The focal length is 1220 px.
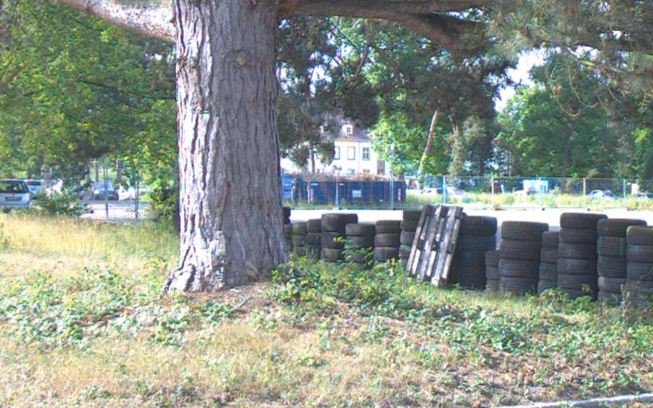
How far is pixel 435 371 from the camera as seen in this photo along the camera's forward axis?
28.0ft

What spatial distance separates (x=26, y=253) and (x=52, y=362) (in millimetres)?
12660

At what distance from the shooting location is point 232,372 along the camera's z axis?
26.1 feet

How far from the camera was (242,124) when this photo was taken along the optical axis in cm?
1095

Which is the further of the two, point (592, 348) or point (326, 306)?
point (326, 306)

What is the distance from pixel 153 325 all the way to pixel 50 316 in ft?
5.55

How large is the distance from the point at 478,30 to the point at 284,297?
355 centimetres

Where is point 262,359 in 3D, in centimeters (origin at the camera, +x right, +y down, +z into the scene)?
(-44, 103, 856)

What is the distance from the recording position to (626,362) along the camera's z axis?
9.09m

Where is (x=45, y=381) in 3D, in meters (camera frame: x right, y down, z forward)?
(-1.80, 1.09, 8.04)

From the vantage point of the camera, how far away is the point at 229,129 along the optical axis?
10.9 metres

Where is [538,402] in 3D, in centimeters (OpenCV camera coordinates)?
(143, 127, 815)

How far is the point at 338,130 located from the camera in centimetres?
1745

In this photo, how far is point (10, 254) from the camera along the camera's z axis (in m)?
20.0

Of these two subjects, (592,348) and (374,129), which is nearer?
(592,348)

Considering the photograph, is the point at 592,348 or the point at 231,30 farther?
the point at 231,30

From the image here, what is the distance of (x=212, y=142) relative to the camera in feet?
35.8

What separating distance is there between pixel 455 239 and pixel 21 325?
8.39m

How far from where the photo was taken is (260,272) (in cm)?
1086

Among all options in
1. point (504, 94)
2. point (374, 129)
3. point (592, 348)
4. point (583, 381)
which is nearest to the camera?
point (583, 381)

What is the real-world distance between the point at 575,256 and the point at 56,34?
14514 mm

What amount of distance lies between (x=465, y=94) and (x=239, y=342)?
30.2 ft

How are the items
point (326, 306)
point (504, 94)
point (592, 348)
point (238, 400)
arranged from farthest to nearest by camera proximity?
point (504, 94), point (326, 306), point (592, 348), point (238, 400)
